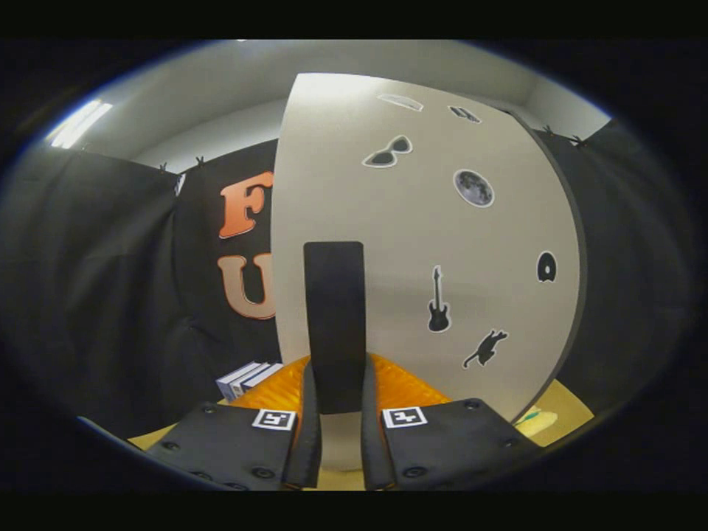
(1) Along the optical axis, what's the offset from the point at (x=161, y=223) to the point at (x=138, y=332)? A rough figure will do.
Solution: Approx. -210 millimeters
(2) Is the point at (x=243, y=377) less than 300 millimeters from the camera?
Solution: Nope
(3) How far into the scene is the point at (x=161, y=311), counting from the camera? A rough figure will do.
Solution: Approx. 809 millimeters
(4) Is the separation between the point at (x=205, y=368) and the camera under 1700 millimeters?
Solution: Yep
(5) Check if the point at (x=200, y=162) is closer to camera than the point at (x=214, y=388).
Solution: Nope
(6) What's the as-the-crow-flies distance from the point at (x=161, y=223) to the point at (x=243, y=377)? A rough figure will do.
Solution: Approx. 970 millimeters
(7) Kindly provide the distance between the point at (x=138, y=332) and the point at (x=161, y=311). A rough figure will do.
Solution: Approx. 172 millimeters
